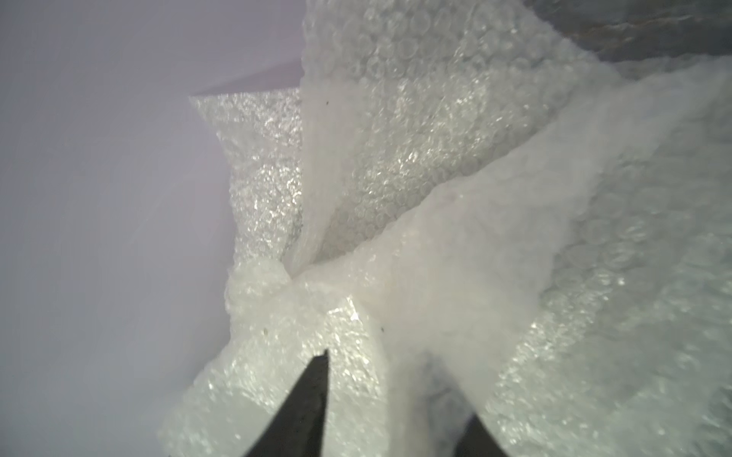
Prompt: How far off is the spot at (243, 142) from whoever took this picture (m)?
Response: Maybe 0.168 m.

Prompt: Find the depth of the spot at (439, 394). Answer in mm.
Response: 77 mm, roughly.

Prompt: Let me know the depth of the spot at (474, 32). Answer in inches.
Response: Around 4.2 in.

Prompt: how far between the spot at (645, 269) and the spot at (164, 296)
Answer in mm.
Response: About 296 mm apart.

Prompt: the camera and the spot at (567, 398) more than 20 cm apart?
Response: No.

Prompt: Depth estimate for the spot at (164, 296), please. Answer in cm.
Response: 21.1 cm, roughly.

